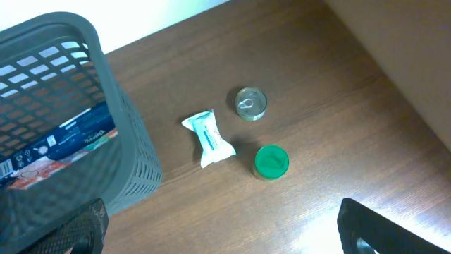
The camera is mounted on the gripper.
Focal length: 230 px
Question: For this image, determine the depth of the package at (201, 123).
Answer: In camera coordinates, the package at (201, 123) has a depth of 52.5 centimetres.

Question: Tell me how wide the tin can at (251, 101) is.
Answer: A gripper closing on the tin can at (251, 101) needs an opening of about 7.3 centimetres.

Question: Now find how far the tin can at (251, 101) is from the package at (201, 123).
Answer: Going straight from the package at (201, 123) to the tin can at (251, 101) covers 12.9 centimetres.

